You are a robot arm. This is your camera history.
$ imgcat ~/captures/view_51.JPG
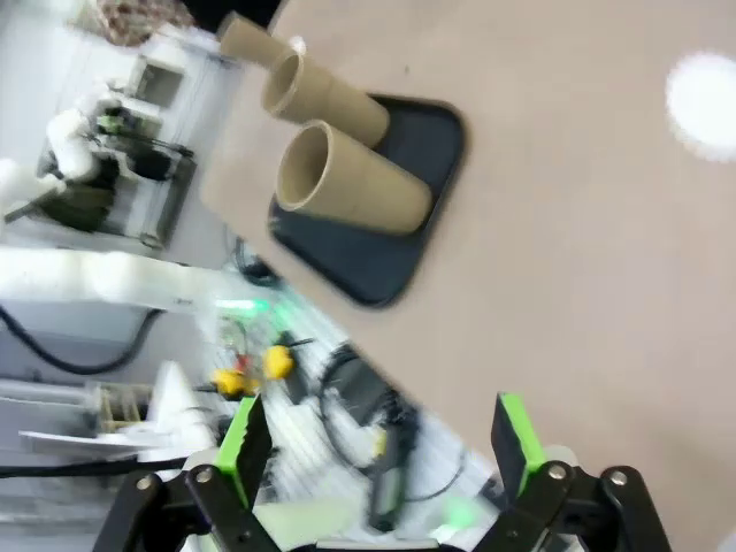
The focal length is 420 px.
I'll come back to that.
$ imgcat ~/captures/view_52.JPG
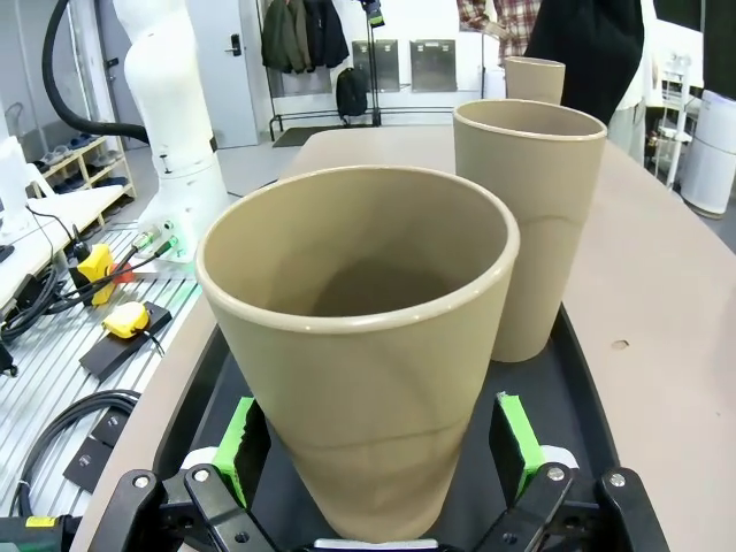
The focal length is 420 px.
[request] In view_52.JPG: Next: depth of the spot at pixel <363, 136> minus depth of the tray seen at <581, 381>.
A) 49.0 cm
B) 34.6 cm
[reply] A)
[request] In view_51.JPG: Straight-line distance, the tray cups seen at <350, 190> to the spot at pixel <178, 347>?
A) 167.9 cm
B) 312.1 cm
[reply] B)
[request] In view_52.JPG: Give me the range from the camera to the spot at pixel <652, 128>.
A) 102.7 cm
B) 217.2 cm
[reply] B)
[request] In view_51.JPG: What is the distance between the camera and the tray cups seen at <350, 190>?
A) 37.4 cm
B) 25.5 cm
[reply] A)
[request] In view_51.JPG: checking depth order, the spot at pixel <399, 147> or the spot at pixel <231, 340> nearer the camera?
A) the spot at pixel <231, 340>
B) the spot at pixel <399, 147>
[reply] B)
